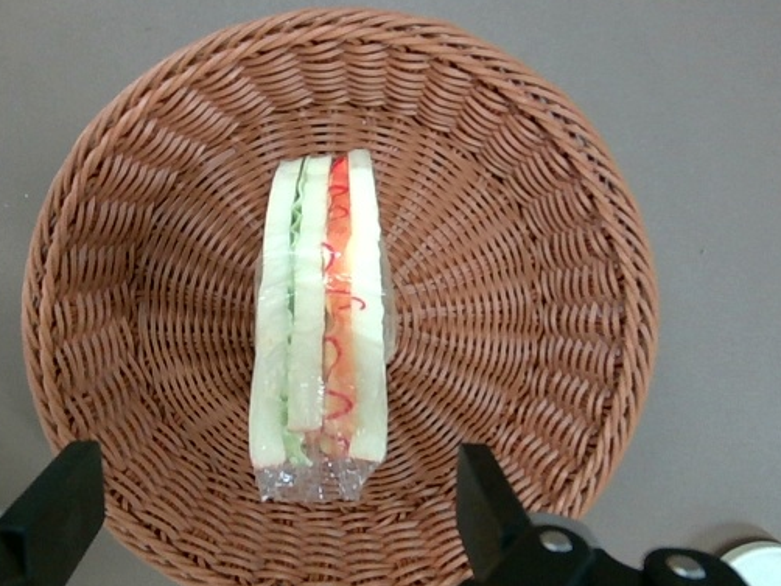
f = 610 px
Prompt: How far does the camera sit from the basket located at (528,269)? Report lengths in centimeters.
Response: 31.5cm

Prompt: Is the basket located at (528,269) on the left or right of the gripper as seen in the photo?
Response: Right

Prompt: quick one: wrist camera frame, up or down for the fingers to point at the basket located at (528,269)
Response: Up

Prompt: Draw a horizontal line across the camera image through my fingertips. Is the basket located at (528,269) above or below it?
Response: Above

